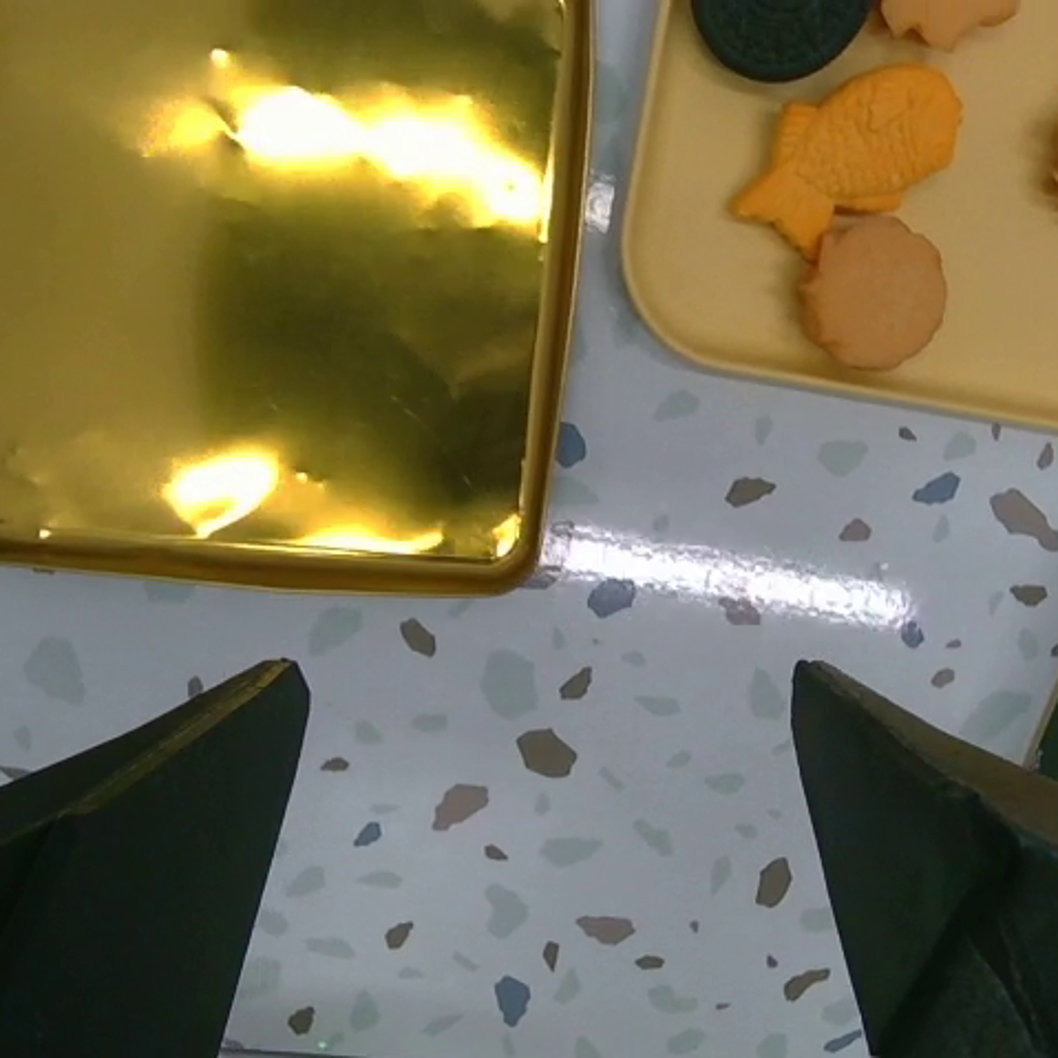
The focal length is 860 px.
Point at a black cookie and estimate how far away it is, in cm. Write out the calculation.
Position in the image: (771, 40)
Endpoints: (703, 39), (853, 39)
Apparent size = 853 - 703 = 150 px
True size ≈ 3.8 cm
Distance from the camera = focal length * true size / apparent size = 860 * 3.8 / 150 = 21.8 cm
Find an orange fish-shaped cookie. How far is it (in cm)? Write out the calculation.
Position in the image: (851, 151)
Endpoints: (735, 215), (956, 94)
Apparent size = sqrt((956 - 735)^2 + (215 - 94)^2) = 252 px
True size ≈ 6.3 cm
Distance from the camera = focal length * true size / apparent size = 860 * 6.3 / 252 = 21.5 cm
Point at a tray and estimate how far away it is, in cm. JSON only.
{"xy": [1037, 283], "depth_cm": 25.6}
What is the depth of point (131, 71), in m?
0.219
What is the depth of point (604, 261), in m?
0.244
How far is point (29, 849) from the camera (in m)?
0.074
